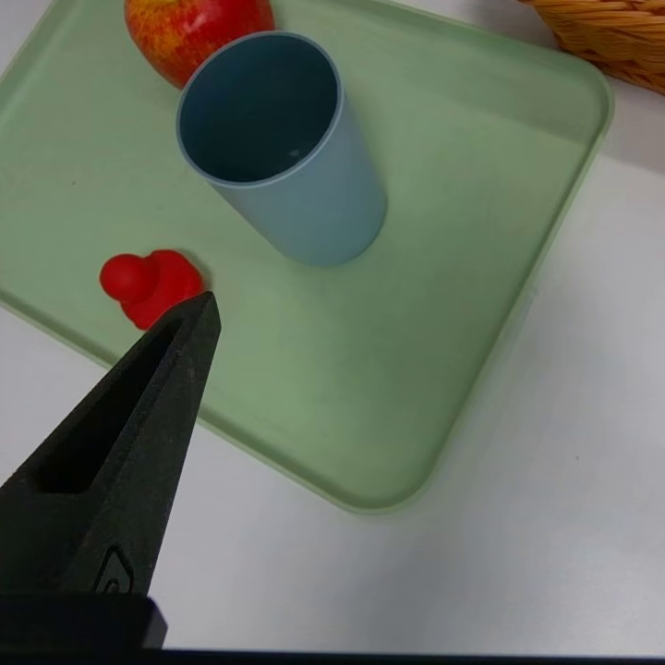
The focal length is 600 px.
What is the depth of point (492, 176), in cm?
32.8
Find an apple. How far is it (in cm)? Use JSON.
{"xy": [181, 29], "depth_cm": 31.4}
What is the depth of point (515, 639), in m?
0.268
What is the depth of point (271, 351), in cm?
32.5
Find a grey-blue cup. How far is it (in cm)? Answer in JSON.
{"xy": [267, 130], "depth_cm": 29.3}
